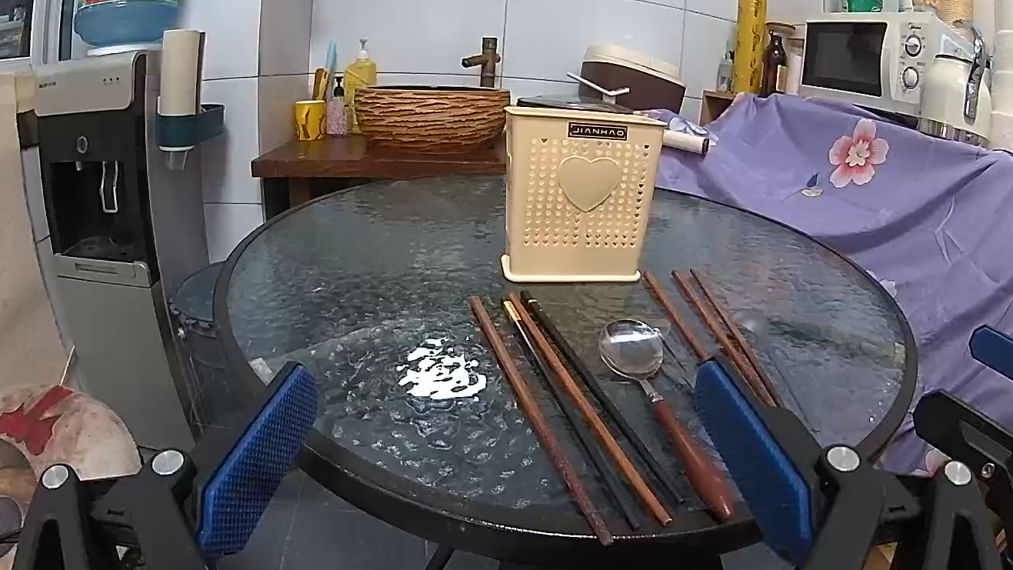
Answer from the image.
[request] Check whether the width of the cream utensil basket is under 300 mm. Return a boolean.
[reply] true
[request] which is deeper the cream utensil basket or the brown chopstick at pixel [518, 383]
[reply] the cream utensil basket
